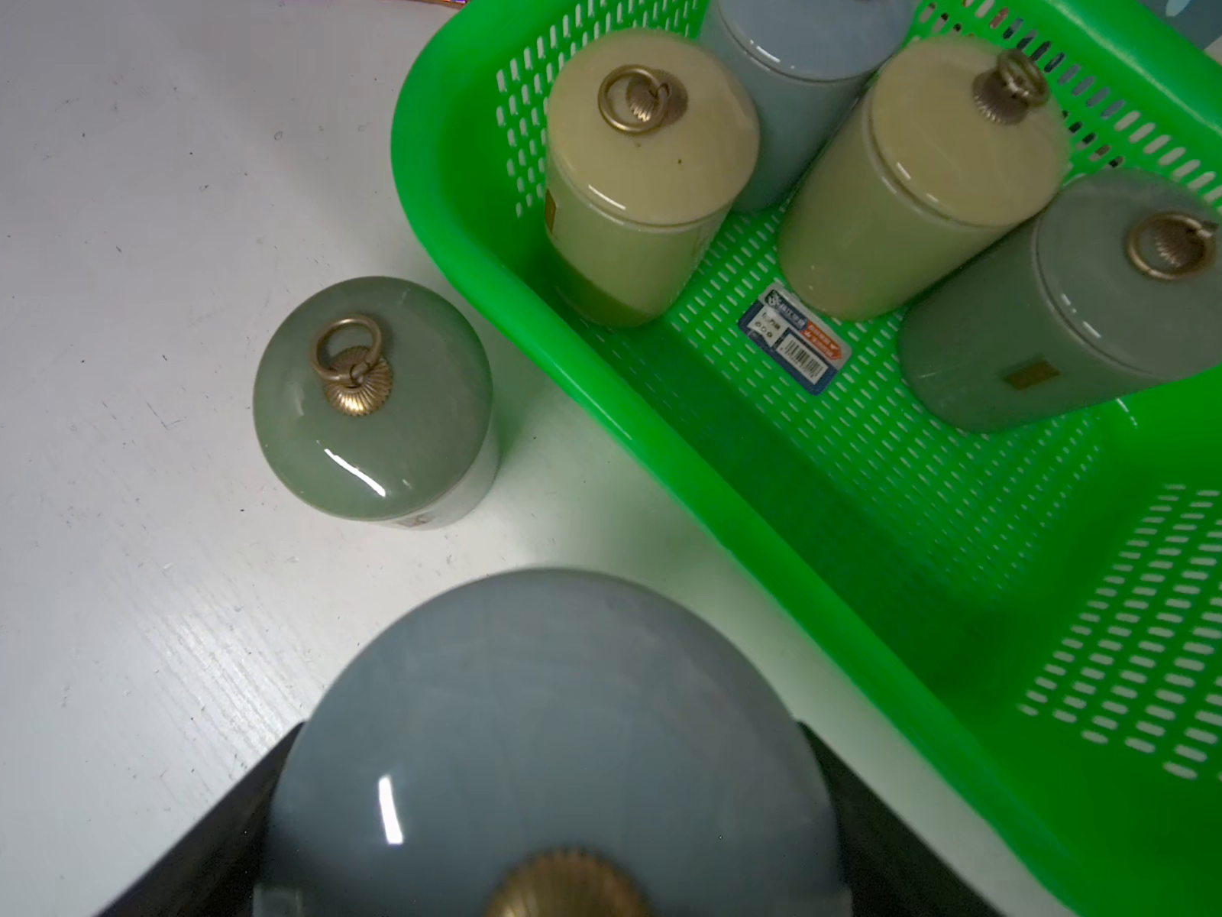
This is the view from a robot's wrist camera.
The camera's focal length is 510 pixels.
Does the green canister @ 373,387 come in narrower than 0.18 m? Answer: Yes
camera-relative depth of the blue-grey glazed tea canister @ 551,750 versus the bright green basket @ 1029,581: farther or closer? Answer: Closer
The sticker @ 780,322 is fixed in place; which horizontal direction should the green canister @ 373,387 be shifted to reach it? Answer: Right
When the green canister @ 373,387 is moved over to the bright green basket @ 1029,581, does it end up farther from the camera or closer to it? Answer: Farther
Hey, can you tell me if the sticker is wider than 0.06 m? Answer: No
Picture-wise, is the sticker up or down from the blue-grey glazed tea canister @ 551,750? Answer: Up
